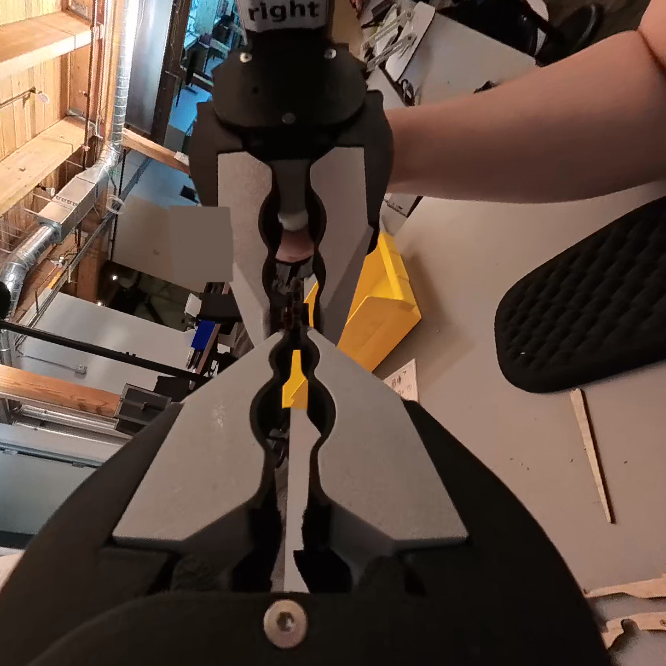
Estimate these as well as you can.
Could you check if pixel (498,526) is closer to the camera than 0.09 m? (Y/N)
Y

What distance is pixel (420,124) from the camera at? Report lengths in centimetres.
Around 27.6 cm

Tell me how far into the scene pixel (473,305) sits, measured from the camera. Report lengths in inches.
Around 19.0 in

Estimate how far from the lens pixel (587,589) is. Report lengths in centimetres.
Around 26.6 cm

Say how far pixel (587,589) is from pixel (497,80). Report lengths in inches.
Around 28.3 in

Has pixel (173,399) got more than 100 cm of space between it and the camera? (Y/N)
Y

